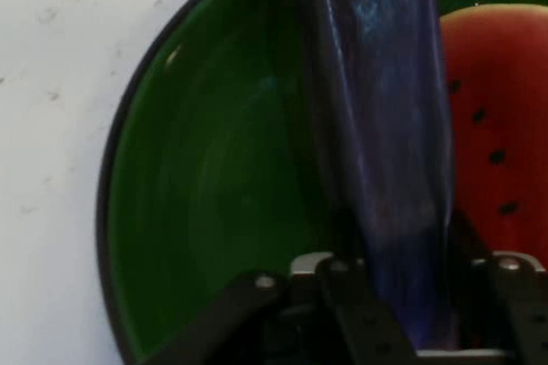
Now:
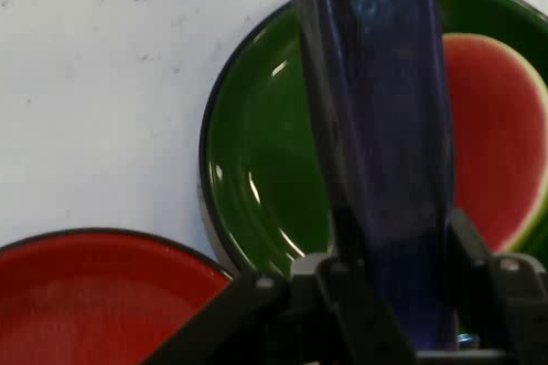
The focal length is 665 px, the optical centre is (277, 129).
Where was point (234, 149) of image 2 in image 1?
[157, 229]
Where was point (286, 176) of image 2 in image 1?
[247, 262]
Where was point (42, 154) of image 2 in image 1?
out of view
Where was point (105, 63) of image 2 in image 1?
out of view
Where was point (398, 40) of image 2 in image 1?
moved
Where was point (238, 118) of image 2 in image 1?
[159, 175]
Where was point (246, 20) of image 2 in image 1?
[157, 5]
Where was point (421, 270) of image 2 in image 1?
moved
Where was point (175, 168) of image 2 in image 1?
[66, 262]
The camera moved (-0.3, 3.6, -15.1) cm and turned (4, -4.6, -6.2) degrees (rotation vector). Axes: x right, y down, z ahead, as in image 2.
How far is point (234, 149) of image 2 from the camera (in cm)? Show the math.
In image 1: (157, 229)
Lens distortion: small
Corrected for the turn = (157, 229) rotated by (-4, 4.6, 6.2) degrees = (198, 265)
Disparity in y = 265 - 149 = 116 px
Pixels from centre = 265 - 129 = 136 px
Depth = (focal length × move down - pixels from centre × move ahead) / disparity = (665 × 3.6 - 136 × (-15.1)) / 116 = (2394 - (-2053.6)) / 116 = 4447.6 / 116 = 38.3 cm
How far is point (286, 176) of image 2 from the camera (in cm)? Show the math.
In image 1: (247, 262)
Lens distortion: small
Corrected for the turn = (247, 262) rotated by (-4, 4.6, 6.2) degrees = (283, 310)
Disparity in y = 310 - 176 = 134 px
Pixels from centre = 310 - 129 = 181 px
Depth = (focal length × move down - pixels from centre × move ahead) / disparity = (665 × 3.6 - 181 × (-15.1)) / 134 = (2394 - (-2733.1)) / 134 = 5127.1 / 134 = 38.3 cm
